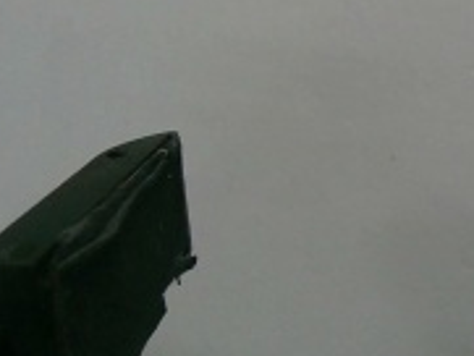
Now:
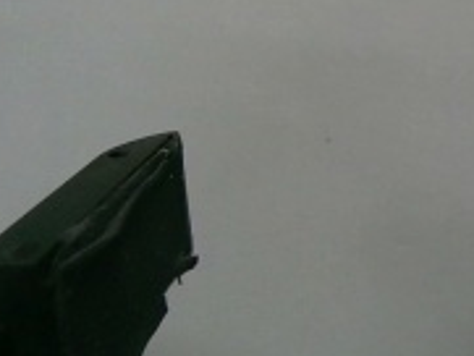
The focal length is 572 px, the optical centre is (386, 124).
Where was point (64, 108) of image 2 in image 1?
[133, 114]
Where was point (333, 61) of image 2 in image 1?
[397, 79]
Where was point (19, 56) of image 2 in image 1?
[90, 61]
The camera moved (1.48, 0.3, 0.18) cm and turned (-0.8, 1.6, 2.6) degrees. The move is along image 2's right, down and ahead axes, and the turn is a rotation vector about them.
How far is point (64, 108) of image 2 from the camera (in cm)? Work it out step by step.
Same point in image 1: (133, 114)
Lens distortion: small
With the camera's turn undone = (133, 114) rotated by (0.8, -1.6, -2.6) degrees = (113, 118)
Shift in x = 113 - 64 = 49 px
Pixels from centre = 113 - 386 = -273 px
Depth = (focal length * move right - pixels from centre * move ahead) / shift = (572 * 1.48 - (-273) * 0.18) / 49 = (846.56 - (-49.14)) / 49 = 895.7 / 49 = 18.3 cm
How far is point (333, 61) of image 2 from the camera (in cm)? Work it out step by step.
Same point in image 1: (397, 79)
Lens distortion: small
With the camera's turn undone = (397, 79) rotated by (0.8, -1.6, -2.6) degrees = (379, 71)
Shift in x = 379 - 333 = 46 px
Pixels from centre = 379 - 386 = -7 px
Depth = (focal length * move right - pixels from centre * move ahead) / shift = (572 * 1.48 - (-7) * 0.18) / 46 = (846.56 - (-1.26)) / 46 = 847.82 / 46 = 18.4 cm
